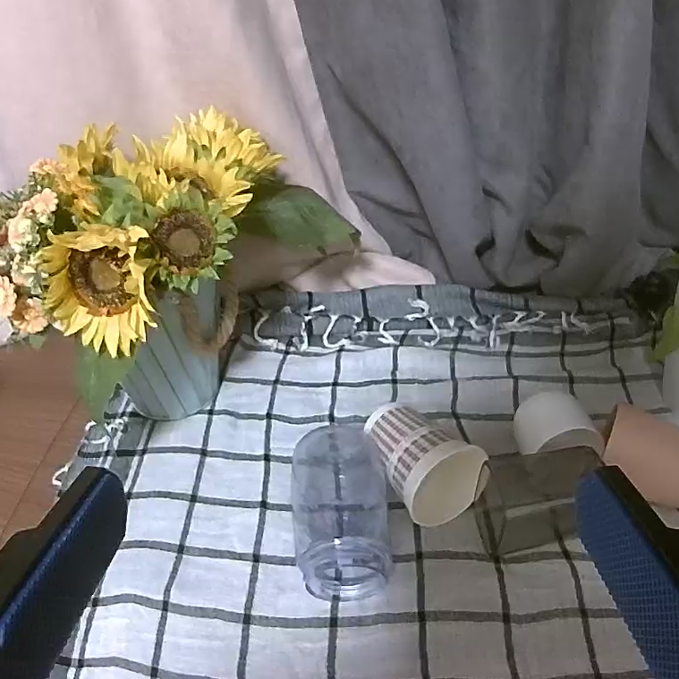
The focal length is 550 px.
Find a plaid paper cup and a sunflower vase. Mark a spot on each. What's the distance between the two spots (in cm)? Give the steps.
Plaid paper cup: pixel (428, 463), depth ≈ 37.8 cm
Sunflower vase: pixel (168, 360), depth ≈ 46.2 cm
Gap across the image ≈ 22.4 cm
Depth gap = 46.2 - 37.8 = 8.4 cm
Straight-line distance = √(gap across the image² + depth gap²) = √(22.4² + 8.4²) = 23.9 cm
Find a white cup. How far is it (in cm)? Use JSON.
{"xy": [555, 423], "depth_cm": 40.4}
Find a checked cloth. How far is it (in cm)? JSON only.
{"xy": [358, 673], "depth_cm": 30.1}
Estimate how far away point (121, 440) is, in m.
0.485
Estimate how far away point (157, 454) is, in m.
0.472
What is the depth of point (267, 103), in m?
0.487
